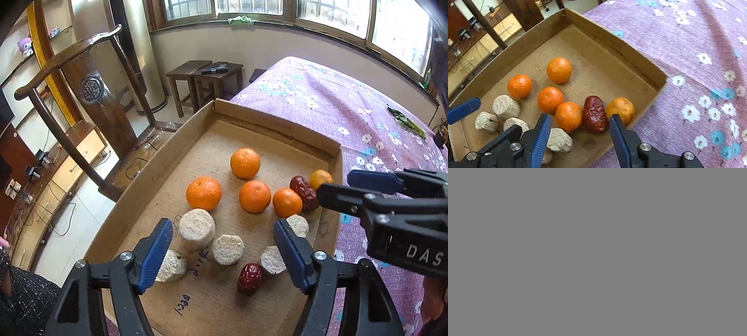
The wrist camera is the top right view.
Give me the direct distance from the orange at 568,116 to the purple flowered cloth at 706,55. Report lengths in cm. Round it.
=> Around 24 centimetres, point to point.
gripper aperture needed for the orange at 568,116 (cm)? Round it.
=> roughly 3 centimetres
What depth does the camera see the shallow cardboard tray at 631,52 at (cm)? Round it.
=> I'd estimate 18 centimetres.
